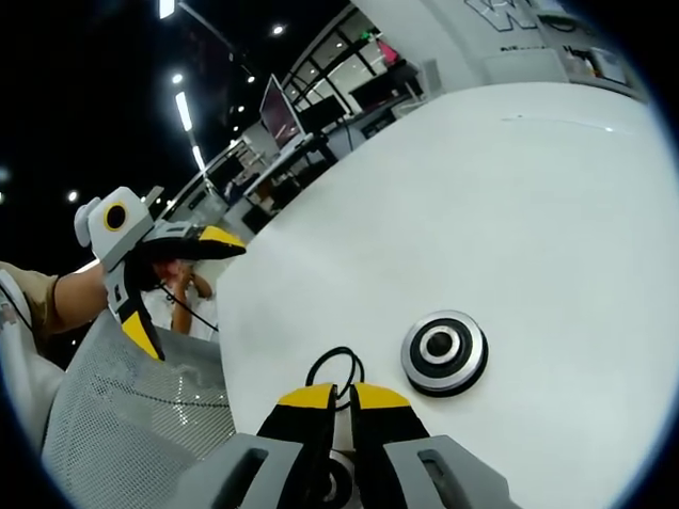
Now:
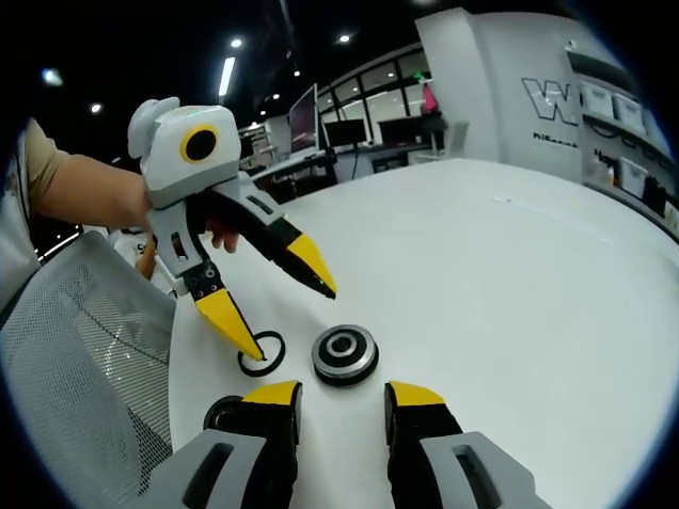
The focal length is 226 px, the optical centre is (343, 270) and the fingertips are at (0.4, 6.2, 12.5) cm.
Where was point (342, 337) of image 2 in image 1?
[435, 334]
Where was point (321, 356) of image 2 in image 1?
[416, 366]
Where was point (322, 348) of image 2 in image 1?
[415, 355]
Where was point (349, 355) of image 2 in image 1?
[452, 358]
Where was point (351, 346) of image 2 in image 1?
[453, 344]
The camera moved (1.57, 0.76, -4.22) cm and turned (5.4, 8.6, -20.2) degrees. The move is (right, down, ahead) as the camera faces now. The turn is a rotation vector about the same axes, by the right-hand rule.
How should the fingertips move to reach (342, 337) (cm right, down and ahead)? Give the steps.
Same point in image 1: (435, 334)
Lens distortion: too large to triangulate
Depth ≈ 14.5 cm
Right of the camera = (x − centre x) × depth ÷ focal length = (342 − 343) × 14.5 ÷ 226 = -0.1 cm
Down from the camera = (y − centre y) × depth ÷ focal length = (337 − 270) × 14.5 ÷ 226 = 4.3 cm
From the fingertips = (right, down, depth) − fingertips = (-0.1, 4.3, 14.5) − (0.4, 6.2, 12.5) = (-0.5, -1.9, 2.0) cm
Would closing now pinch that exact spot? no
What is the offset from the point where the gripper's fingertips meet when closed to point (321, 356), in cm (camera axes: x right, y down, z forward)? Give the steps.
Same point in image 1: (416, 366)
Lens distortion: too large to triangulate
Depth ≈ 13.7 cm
Right of the camera ≈ -1.4 cm
Down from the camera ≈ 5.5 cm
From the fingertips = (right, down, depth) − fingertips = (-1.4, 5.5, 13.7) − (0.4, 6.2, 12.5) = (-1.8, -0.7, 1.2) cm
Would closing now pinch that exact spot? maybe
